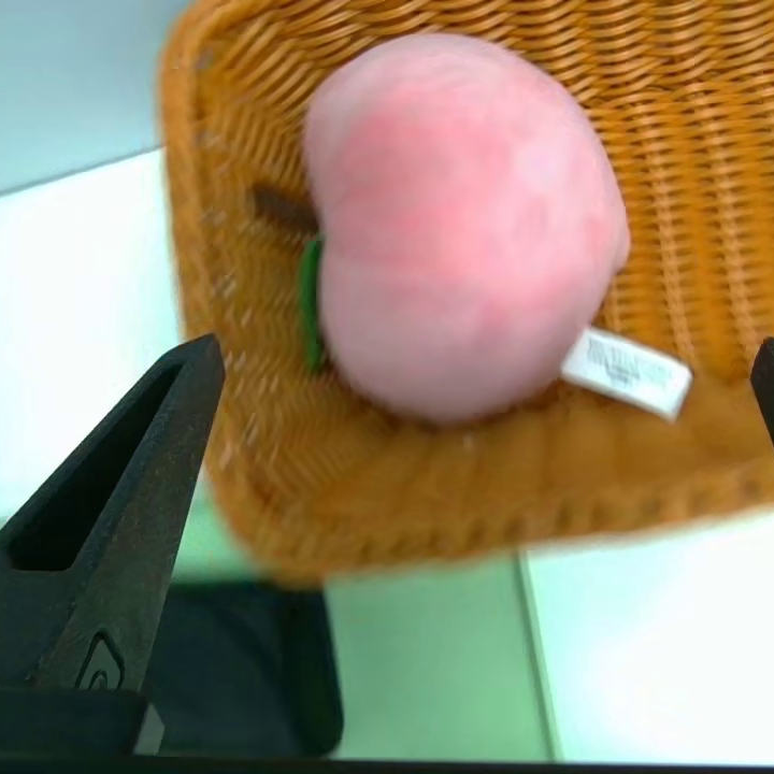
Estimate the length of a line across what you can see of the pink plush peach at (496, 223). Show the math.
Physical size ≈ 10.1 cm
Endpoints: (321, 239), (625, 212)
Size in pixels = sqrt((625 - 321)^2 + (239 - 212)^2) = 305 px
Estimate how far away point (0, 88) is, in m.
0.274
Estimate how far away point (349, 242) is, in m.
0.205
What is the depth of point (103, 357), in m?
0.332
